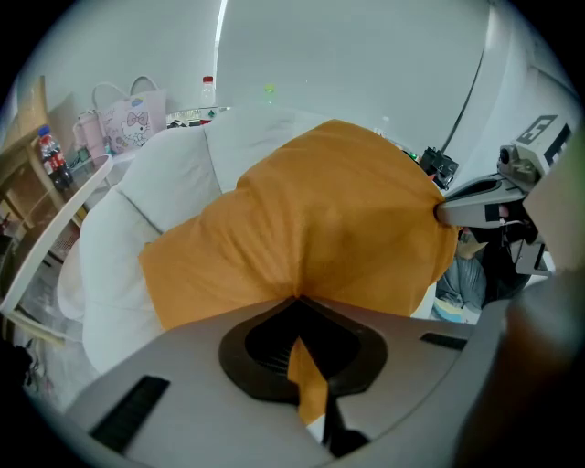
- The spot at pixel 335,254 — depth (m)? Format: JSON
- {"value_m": 0.129}
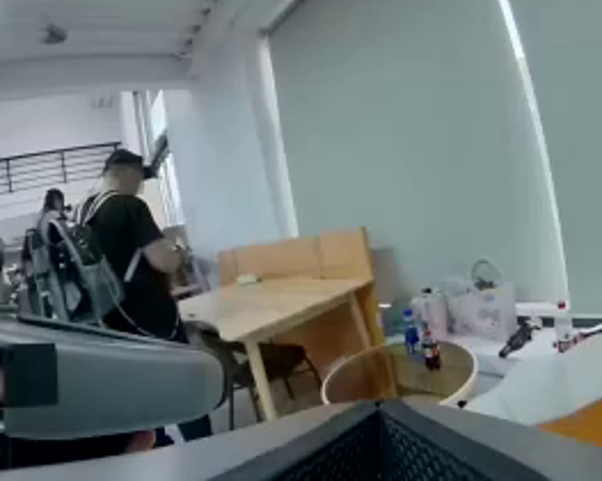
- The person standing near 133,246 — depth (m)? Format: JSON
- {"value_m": 1.411}
